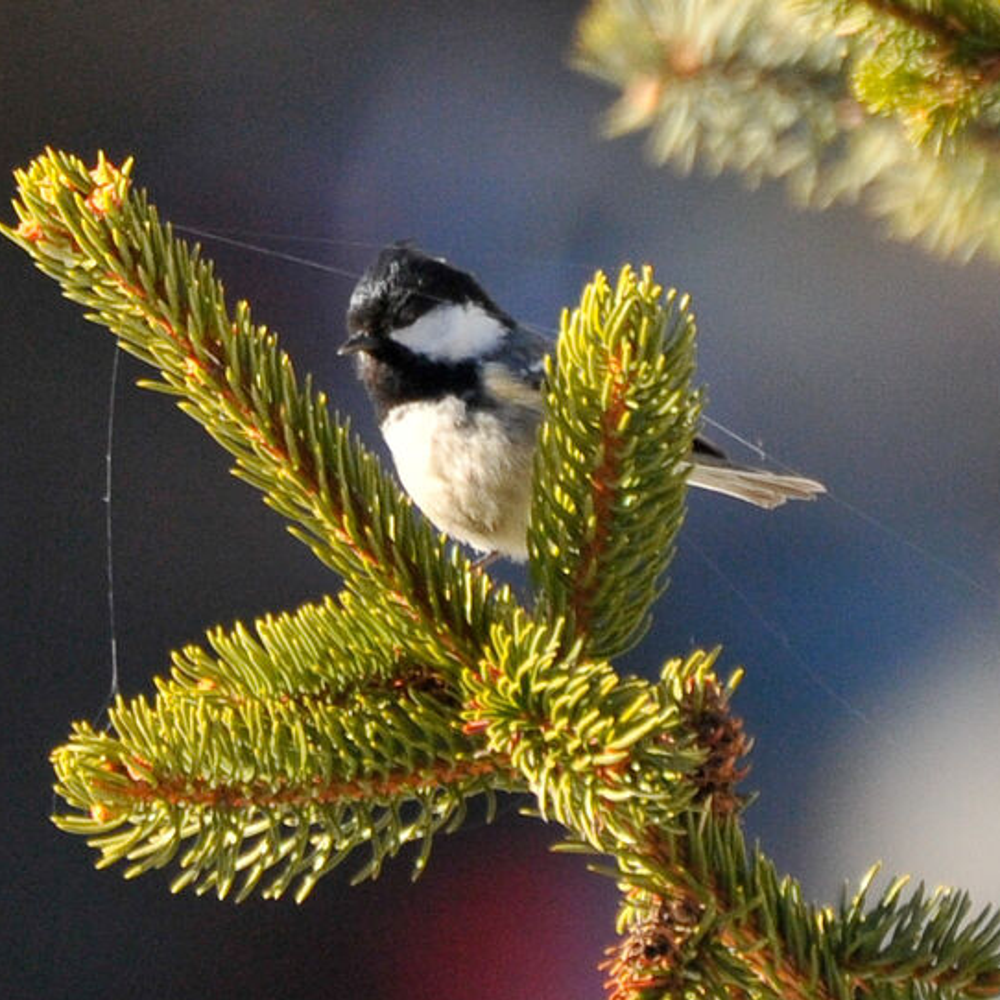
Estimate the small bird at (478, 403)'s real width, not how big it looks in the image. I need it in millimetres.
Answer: 42 millimetres
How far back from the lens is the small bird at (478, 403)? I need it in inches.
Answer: 17 inches
